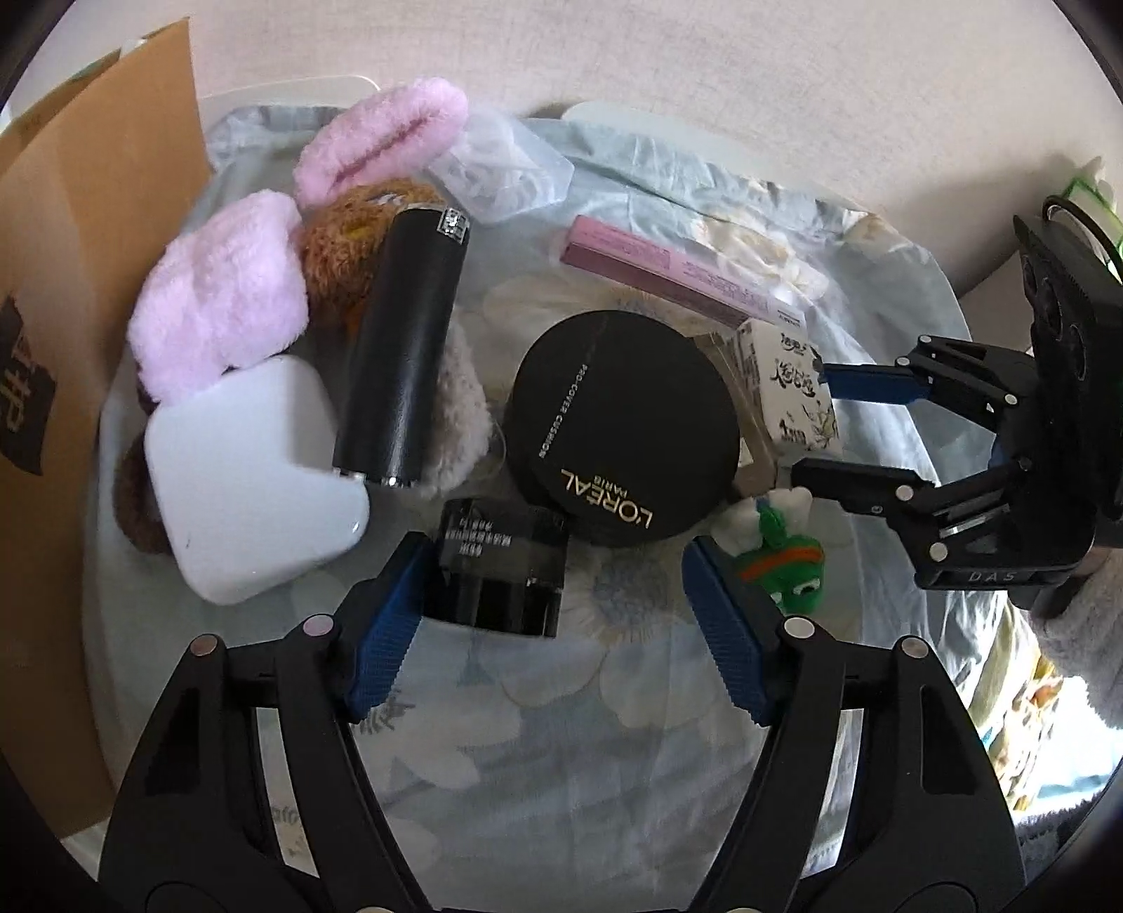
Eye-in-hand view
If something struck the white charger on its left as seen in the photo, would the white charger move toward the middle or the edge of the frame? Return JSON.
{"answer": "the middle"}

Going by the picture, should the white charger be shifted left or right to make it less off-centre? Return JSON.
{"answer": "right"}

